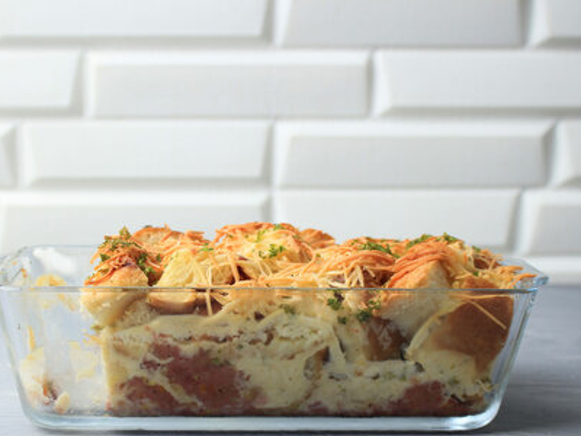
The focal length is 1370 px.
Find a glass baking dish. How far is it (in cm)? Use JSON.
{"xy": [250, 350], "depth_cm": 63.0}
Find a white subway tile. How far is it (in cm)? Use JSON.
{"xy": [230, 83], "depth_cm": 109.6}
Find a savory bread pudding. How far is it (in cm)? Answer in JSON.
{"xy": [292, 323], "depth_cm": 62.9}
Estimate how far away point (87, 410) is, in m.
0.652
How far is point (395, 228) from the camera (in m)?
1.118
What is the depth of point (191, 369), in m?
0.634
